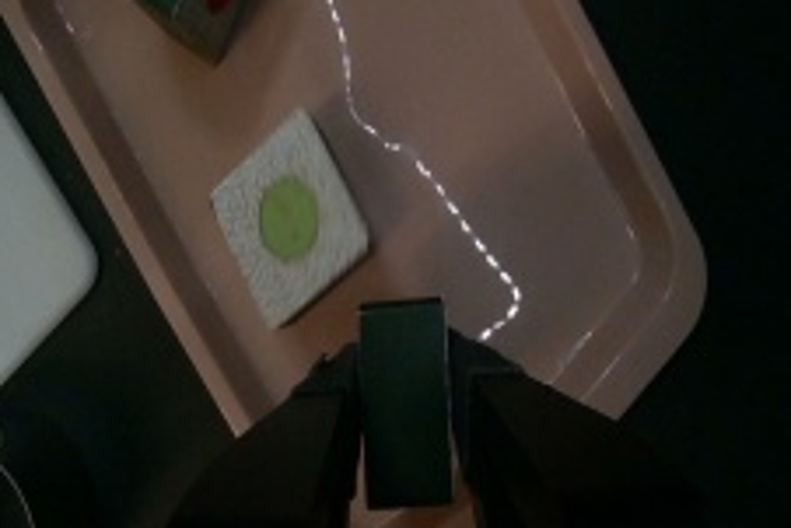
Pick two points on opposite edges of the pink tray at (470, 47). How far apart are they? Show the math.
Physical size ≈ 15.2 cm
Opposite edges: (125, 236), (576, 4)
Size in pixels = √((576 − 125)² + (236 − 4)²) = 507 px
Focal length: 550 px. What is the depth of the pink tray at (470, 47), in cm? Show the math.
Distance from the camera = focal length × physical size ÷ size in pixels = 550 × 15.2 ÷ 507 = 16.5 cm
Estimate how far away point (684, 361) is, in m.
0.181
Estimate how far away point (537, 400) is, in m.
0.102
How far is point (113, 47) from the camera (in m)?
0.178
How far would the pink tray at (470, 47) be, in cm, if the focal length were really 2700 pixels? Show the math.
Distance from the camera = focal length × physical size ÷ size in pixels = 2700 × 15.2 ÷ 507 = 80.9 cm
